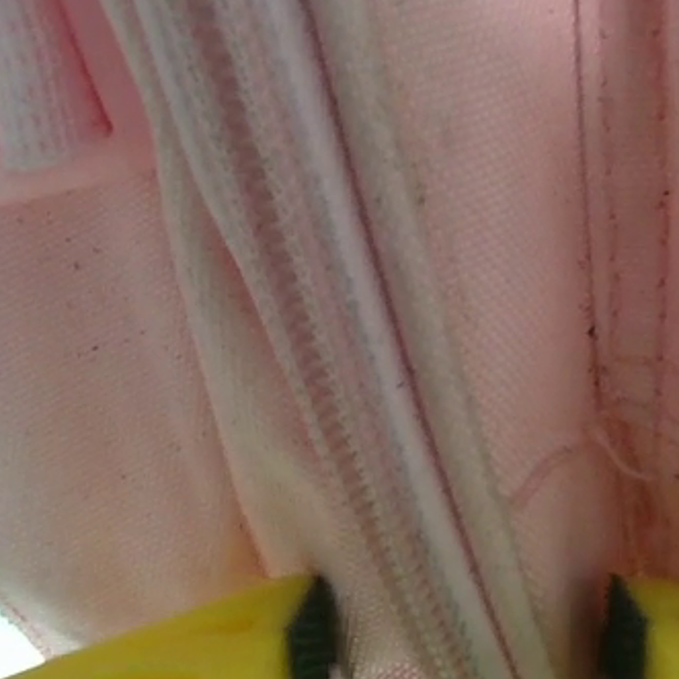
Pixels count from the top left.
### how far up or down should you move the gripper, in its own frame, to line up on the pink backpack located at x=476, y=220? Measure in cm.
Up: 4.6 cm.

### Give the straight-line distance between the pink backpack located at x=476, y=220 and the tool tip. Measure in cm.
Approximately 4.6 cm.

